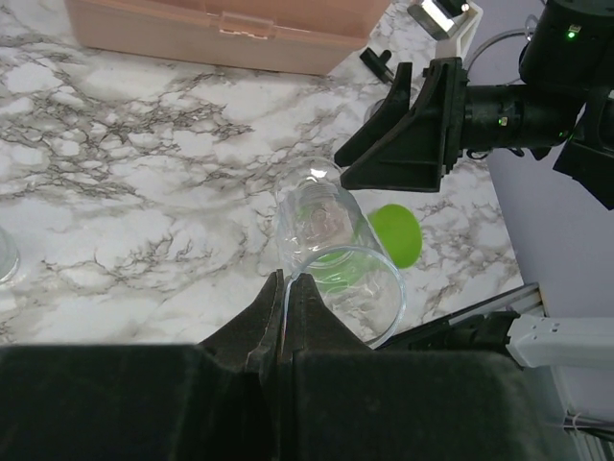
the spot at pixel (63,323) distance from lens (cm):
43
range the spot at pixel (64,222) to the spot at pixel (584,133) (cm):
54
the spot at pixel (281,25) depth (cm):
52
Euclidean the spot at pixel (63,323)–the spot at pixel (96,177) (cm):
18
depth of the spot at pixel (64,222) (cm):
45
camera range to the spot at pixel (584,133) (cm):
29
the spot at pixel (387,119) vs the spot at pixel (96,177) nearer camera:
spot at pixel (387,119)
distance between the spot at pixel (281,25) and the spot at pixel (387,119) (cm):
25
